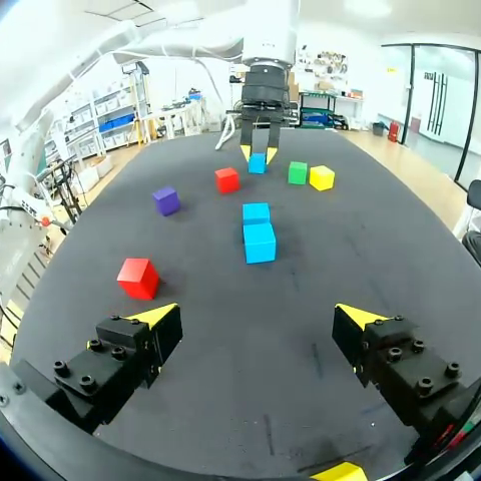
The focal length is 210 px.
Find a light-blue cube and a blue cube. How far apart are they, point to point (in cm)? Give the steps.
Light-blue cube: pixel (260, 237), depth ≈ 21.3 cm
Blue cube: pixel (257, 159), depth ≈ 38.3 cm
Difference in the image plane ≈ 14.3 cm
Depth difference = 38.3 − 21.3 = 17.0 cm
Distance = √(difference in the image plane² + depth difference²) = √(14.3² + 17.0²) = 22.2 cm
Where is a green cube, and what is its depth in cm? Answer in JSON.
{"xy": [297, 174], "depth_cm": 35.0}
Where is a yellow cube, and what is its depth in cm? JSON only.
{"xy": [322, 177], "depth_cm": 32.9}
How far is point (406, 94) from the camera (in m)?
2.831
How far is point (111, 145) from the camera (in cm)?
334.8
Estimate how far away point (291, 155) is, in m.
0.468
